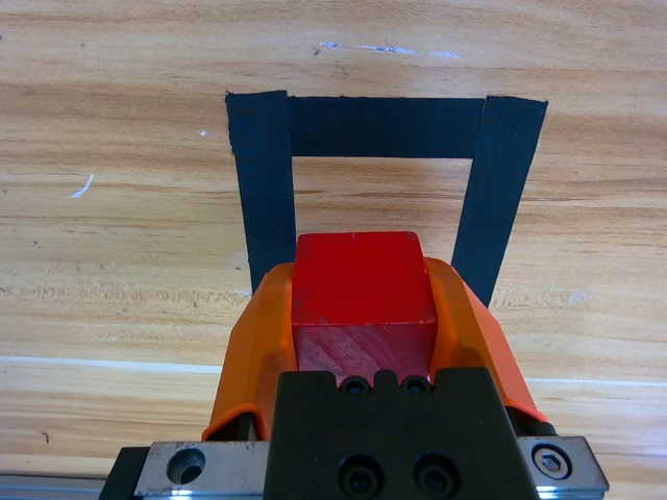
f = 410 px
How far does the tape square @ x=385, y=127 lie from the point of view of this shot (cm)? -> It's about 13.6 cm away.
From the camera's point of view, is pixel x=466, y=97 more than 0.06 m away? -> yes
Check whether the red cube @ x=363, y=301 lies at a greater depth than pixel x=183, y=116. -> no
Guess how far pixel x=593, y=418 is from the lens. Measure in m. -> Around 0.215 m.
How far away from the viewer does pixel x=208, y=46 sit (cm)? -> It's about 12.4 cm away.
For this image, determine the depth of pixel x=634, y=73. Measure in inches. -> It's about 4.9 in away.
